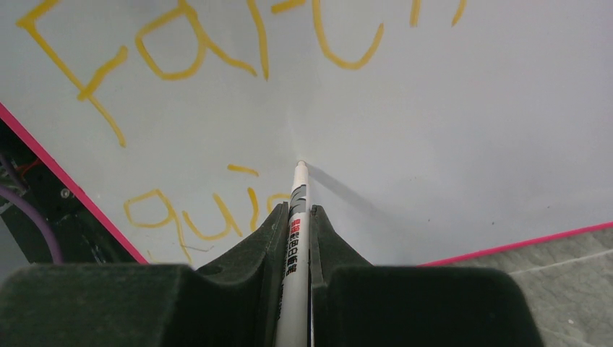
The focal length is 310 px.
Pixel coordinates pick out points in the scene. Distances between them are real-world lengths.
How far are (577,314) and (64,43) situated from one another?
16.00 inches

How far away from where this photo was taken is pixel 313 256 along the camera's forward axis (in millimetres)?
86

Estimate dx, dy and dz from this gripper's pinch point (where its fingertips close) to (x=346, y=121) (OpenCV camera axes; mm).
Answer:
(25, -47, 26)

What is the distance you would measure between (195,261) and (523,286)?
280 mm

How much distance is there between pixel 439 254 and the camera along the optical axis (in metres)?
0.256

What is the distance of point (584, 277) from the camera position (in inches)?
10.69

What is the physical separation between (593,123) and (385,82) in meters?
0.141

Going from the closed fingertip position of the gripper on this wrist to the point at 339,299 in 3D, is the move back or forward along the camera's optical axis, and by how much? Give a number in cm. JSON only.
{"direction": "back", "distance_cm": 11.6}

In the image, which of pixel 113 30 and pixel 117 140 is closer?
pixel 113 30

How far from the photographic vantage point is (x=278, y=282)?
10.4 centimetres

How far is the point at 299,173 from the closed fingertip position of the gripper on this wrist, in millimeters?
27

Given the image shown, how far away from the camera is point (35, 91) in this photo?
0.488ft

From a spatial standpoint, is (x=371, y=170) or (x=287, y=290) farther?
(x=371, y=170)

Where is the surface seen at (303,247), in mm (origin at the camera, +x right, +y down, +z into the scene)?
(-3, 28, 115)

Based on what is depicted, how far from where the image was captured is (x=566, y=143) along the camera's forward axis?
0.200 m

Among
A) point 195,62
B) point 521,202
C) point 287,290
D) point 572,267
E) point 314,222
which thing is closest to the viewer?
point 287,290

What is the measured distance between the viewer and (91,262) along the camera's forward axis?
12.24 inches

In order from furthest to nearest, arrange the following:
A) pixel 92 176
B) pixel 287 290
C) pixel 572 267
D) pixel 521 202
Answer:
1. pixel 572 267
2. pixel 521 202
3. pixel 92 176
4. pixel 287 290

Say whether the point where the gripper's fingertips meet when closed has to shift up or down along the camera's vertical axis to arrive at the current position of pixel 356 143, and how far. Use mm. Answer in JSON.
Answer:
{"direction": "up", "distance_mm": 35}

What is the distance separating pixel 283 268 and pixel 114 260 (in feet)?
0.914

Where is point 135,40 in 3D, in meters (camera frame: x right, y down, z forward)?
(-0.079, -0.059, 0.140)

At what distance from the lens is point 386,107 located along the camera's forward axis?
0.566 feet

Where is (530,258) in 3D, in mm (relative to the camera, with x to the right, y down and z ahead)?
(195, 77, 277)

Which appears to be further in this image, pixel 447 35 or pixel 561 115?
pixel 561 115

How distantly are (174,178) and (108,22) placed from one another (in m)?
0.086

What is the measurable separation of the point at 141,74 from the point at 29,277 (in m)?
0.139

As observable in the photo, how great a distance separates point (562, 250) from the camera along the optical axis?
276 millimetres
